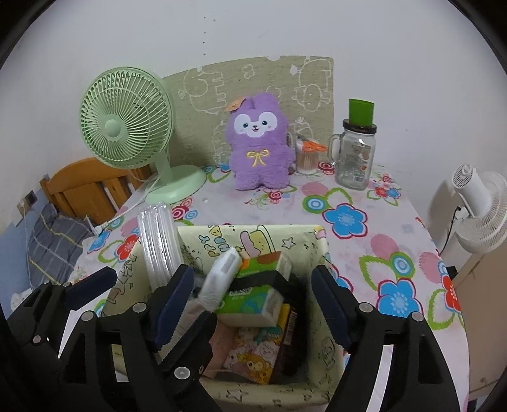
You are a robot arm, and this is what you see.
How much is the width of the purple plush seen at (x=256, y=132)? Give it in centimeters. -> 11.7 cm
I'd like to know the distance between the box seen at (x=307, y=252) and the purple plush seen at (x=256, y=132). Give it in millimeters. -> 275 mm
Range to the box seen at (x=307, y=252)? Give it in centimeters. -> 19.2 cm
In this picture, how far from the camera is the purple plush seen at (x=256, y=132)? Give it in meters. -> 0.368 m
